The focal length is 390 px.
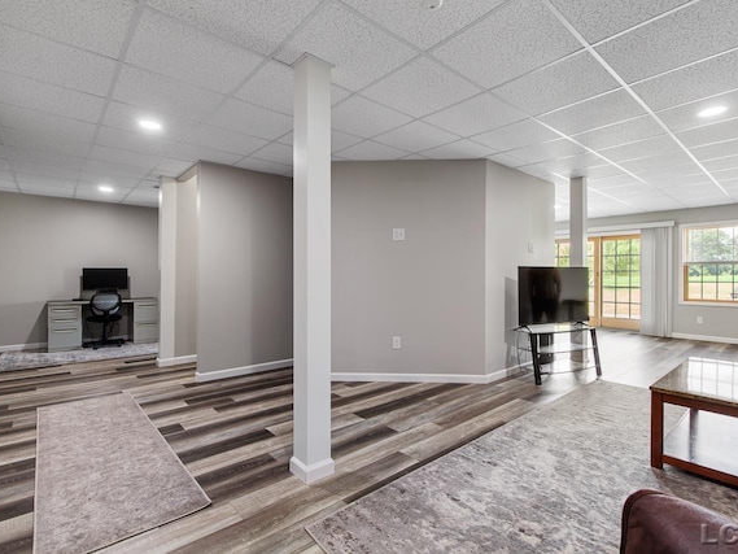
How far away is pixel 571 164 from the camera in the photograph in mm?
4348

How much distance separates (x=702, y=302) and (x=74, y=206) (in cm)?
1125

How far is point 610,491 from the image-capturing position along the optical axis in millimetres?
2142

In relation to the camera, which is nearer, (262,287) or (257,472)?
(257,472)

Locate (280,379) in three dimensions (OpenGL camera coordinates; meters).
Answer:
(-1.00, -1.17, -4.46)

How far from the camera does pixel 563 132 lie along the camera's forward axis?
11.2ft

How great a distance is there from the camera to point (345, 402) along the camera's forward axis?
360cm

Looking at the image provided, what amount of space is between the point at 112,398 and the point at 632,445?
4461 mm

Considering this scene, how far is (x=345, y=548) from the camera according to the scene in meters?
1.71

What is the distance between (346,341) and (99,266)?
536 centimetres

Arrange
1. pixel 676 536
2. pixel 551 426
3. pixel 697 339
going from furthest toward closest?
pixel 697 339 → pixel 551 426 → pixel 676 536

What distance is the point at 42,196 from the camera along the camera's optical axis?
6538 mm

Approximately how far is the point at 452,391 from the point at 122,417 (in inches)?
118

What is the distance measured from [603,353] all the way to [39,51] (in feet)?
22.8

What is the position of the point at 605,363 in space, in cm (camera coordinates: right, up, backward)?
(317, -117, -515)

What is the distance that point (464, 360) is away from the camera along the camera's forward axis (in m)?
4.25

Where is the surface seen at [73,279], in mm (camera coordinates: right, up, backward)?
(-5084, -46, -6808)

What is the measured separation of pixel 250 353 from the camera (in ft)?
15.7

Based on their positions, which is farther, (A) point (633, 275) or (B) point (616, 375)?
(A) point (633, 275)

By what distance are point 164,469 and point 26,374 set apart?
369cm

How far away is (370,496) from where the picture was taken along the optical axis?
6.87 ft

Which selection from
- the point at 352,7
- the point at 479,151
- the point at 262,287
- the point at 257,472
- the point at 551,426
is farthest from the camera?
the point at 262,287
